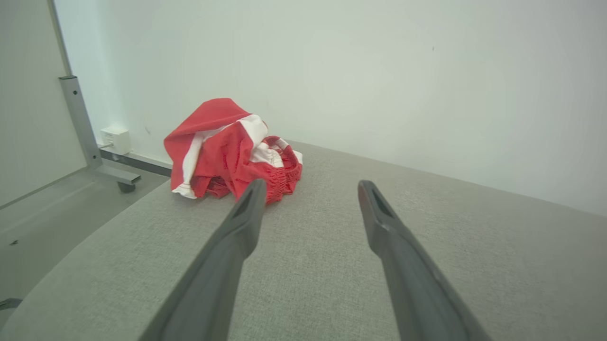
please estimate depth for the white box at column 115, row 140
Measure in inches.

Approximately 32.1 inches

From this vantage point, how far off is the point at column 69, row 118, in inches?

Approximately 26.6 inches

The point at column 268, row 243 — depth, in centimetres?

Approximately 25.6 centimetres

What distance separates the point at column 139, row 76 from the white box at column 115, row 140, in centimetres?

Approximately 25.9 centimetres

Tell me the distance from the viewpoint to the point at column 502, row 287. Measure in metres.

Approximately 0.236 metres

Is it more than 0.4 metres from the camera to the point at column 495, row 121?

Yes

